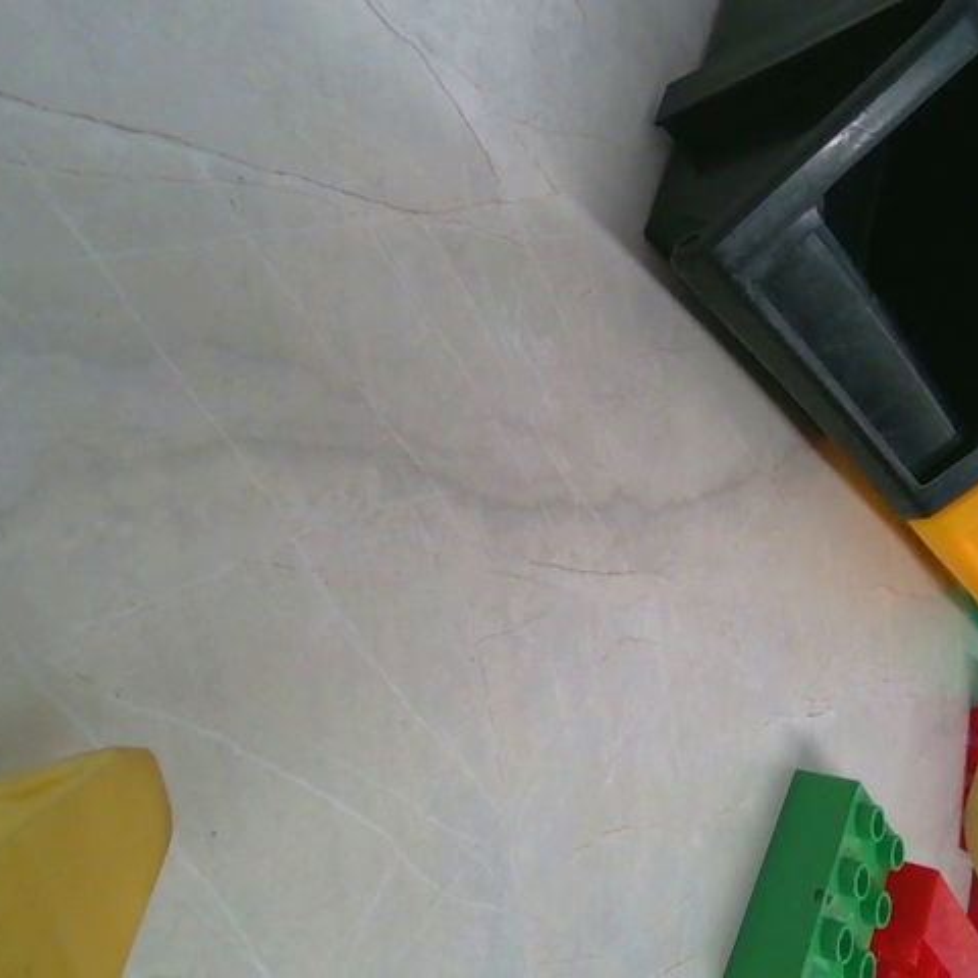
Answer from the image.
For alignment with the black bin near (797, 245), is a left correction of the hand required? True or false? False.
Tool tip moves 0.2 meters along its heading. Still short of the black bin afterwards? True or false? False.
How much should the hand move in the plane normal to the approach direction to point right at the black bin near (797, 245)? The sideways and vertical offset from the gripper's axis to the black bin near (797, 245) is 0.048 meters to the right and 0.046 meters up.
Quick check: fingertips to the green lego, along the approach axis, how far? The forward distance from the fingertips along the gripper's pointing direction to the green lego is 0.070 meters.
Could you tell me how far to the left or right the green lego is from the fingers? To line the gripper up with the green lego, it needs to move 0.065 meters to the right.
